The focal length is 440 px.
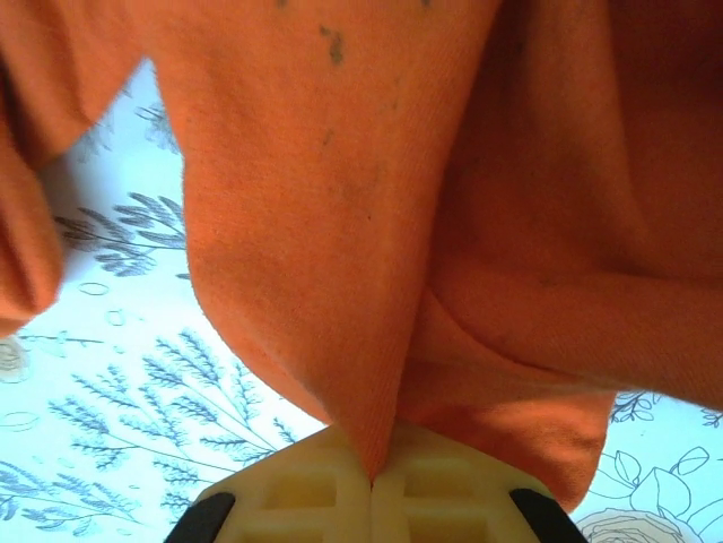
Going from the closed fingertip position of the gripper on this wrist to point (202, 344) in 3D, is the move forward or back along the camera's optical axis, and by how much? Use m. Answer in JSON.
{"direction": "forward", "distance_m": 0.043}

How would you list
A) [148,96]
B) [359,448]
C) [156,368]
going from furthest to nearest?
[156,368], [148,96], [359,448]

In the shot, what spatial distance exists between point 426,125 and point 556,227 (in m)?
0.04

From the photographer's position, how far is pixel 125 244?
0.426ft

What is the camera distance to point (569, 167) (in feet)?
0.29

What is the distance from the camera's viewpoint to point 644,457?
12.0cm

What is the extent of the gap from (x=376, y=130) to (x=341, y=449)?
0.06 meters

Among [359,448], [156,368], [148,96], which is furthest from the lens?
[156,368]

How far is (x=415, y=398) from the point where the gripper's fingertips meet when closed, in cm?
1.3

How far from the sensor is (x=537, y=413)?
3.98 inches

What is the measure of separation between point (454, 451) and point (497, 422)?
32 millimetres

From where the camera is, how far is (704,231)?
86 mm

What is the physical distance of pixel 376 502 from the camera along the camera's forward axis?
0.06 meters

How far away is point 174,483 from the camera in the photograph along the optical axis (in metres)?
0.16

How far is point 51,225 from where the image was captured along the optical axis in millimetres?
114

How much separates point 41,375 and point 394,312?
14.7 cm

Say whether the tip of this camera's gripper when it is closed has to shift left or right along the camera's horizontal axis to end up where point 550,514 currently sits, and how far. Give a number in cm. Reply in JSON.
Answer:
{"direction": "right", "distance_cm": 2.3}

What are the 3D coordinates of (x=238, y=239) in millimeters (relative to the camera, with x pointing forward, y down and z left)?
(88, -6, 25)

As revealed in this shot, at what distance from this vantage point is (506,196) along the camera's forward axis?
0.09 metres

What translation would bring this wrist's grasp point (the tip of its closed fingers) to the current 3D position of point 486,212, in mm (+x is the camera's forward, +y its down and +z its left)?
(1, -48, -25)

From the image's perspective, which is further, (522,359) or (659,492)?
(659,492)

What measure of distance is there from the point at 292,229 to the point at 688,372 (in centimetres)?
7.4

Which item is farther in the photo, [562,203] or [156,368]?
[156,368]

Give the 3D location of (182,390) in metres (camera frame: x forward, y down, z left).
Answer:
(0.145, 0.039, 0.060)

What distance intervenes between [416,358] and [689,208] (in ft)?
0.20

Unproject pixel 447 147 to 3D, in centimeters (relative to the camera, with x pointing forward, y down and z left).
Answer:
(7.5, -2.1, -1.4)

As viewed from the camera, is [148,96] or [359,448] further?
[148,96]
